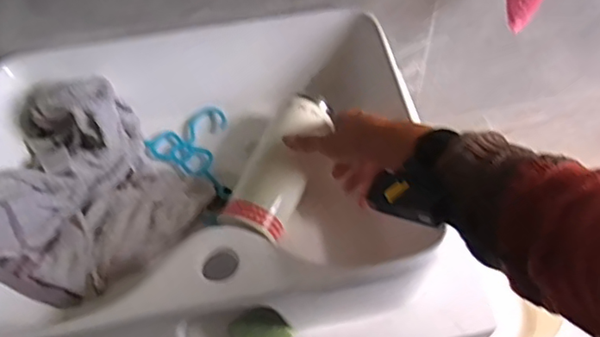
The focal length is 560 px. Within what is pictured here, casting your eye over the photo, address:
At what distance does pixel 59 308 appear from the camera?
608 mm

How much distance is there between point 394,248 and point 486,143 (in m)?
0.22

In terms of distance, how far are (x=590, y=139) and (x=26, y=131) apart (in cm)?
104.3

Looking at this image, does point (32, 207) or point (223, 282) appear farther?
point (32, 207)

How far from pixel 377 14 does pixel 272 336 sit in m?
0.45

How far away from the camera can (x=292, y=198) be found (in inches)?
26.28

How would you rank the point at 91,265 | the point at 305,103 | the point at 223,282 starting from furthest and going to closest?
the point at 305,103 > the point at 91,265 > the point at 223,282

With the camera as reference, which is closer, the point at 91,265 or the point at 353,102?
the point at 91,265

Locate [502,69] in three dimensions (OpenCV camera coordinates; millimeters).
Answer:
(344, -166, 951)

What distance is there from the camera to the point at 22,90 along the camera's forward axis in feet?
2.34

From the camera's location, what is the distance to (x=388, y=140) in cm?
51.7

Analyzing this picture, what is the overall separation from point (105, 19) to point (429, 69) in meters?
0.47

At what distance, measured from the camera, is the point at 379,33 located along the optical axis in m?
0.72

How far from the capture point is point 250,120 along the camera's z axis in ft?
2.52

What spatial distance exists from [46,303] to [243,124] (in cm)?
32.8

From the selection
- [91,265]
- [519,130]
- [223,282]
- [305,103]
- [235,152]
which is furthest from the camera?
[519,130]

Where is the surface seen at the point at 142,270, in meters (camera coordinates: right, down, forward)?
(-0.181, 0.119, 0.648)

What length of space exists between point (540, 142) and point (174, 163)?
2.475 ft

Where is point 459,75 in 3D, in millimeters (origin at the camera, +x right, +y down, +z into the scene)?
(260, -149, 916)

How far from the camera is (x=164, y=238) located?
661mm

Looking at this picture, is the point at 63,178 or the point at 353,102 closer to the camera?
the point at 63,178

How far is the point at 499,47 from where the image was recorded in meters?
0.90

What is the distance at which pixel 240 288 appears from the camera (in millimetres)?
538
